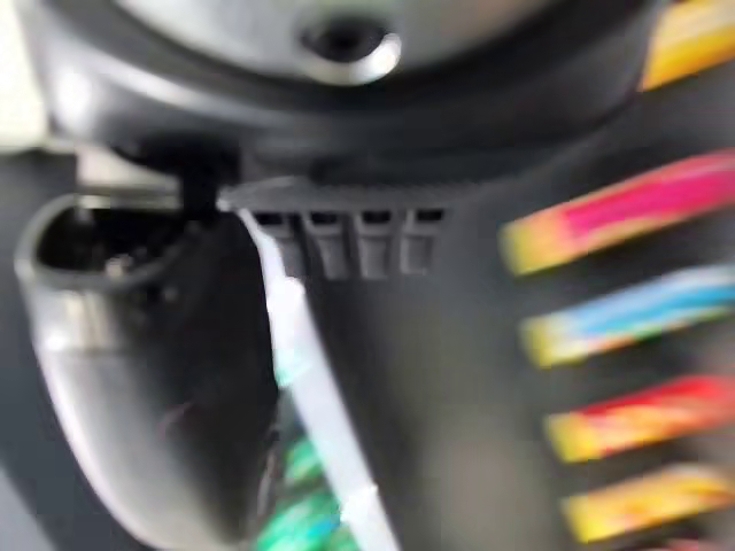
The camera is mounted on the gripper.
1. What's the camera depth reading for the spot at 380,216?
It's 9.8 cm away.
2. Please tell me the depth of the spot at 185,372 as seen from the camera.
Approximately 9.8 cm.
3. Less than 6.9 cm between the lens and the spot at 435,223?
No
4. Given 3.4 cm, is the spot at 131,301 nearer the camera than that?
No
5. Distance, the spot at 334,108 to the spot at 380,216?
Approximately 5.1 cm.
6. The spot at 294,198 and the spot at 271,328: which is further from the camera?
Looks like the spot at 271,328.
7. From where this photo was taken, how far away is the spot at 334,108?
I'd say 4.8 cm.
